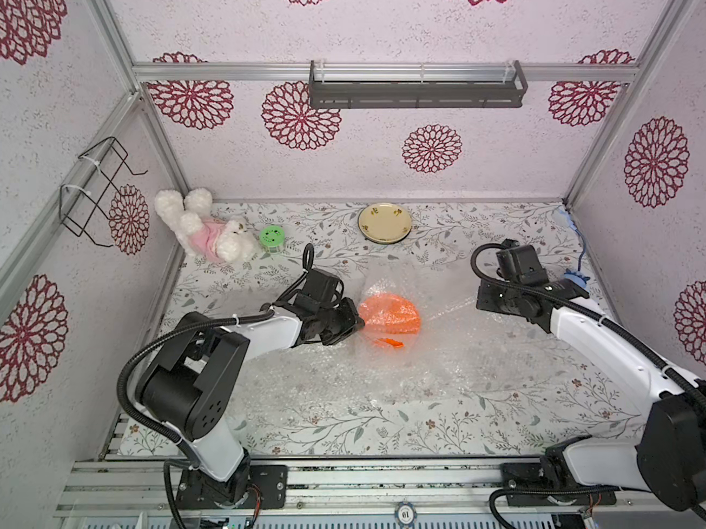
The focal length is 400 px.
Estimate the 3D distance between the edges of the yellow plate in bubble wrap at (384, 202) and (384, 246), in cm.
14.3
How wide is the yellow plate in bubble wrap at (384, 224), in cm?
16.3
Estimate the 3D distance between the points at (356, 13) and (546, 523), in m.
1.059
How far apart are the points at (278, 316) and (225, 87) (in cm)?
63.4
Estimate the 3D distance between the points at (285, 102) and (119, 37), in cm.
37.4
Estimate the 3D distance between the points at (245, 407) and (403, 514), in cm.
37.2
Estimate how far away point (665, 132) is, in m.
0.900
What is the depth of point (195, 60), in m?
0.931
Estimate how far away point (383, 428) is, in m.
0.823
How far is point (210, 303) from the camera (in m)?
1.009
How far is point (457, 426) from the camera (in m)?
0.828
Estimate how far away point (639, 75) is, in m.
0.939
